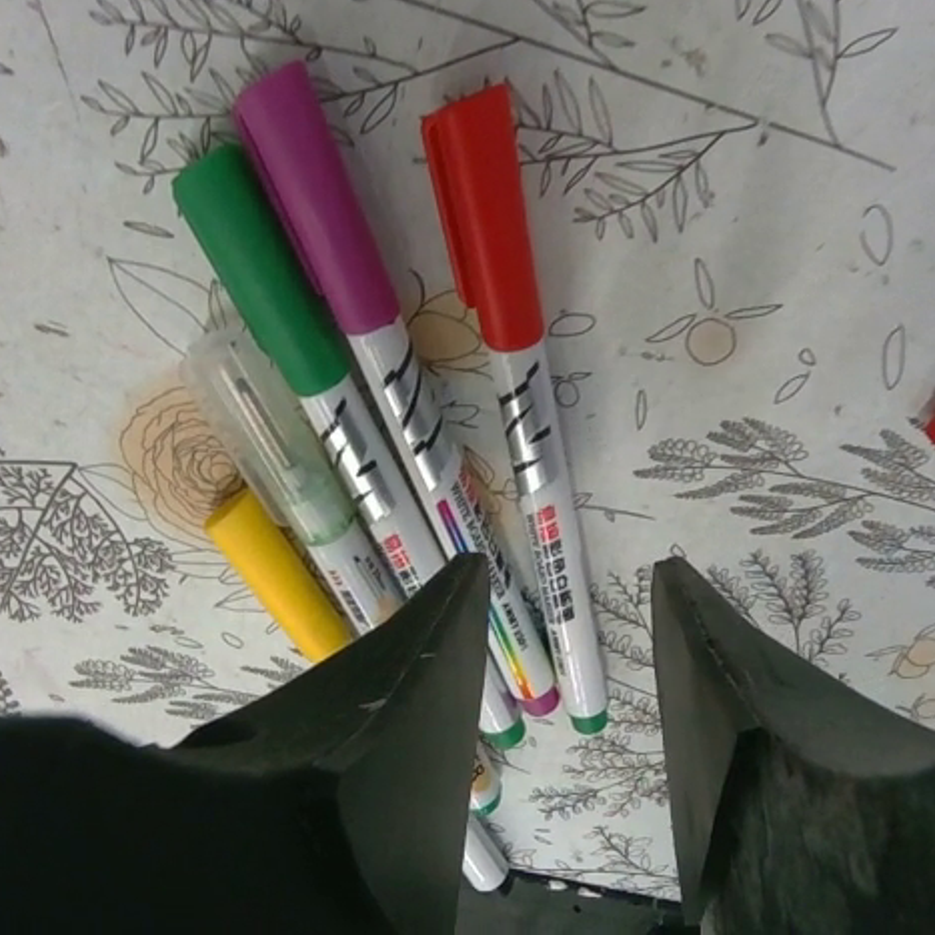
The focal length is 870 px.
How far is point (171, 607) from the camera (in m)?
0.190
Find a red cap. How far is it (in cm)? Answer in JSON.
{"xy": [469, 129], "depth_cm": 12.8}
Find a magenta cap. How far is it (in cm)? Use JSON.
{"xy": [281, 119], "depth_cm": 12.6}
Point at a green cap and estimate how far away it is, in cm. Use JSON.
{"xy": [221, 203], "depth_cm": 13.3}
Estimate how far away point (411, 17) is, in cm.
12.8
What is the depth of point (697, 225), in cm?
14.7
